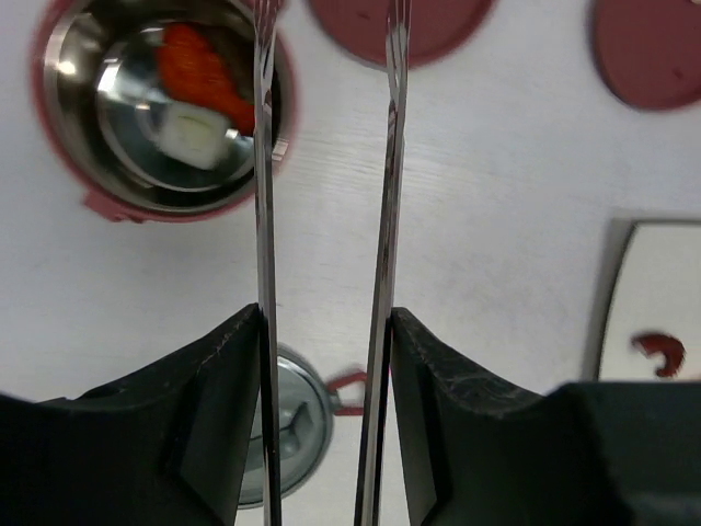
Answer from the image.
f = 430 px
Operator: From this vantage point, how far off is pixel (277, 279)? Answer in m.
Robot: Around 0.34 m.
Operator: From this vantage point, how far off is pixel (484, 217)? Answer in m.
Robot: Around 0.36 m.
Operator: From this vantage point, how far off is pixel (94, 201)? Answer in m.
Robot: Around 0.25 m.
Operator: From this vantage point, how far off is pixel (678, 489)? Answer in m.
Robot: Around 0.03 m.
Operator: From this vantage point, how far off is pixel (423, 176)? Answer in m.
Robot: Around 0.34 m.
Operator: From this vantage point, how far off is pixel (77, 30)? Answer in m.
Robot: Around 0.23 m.
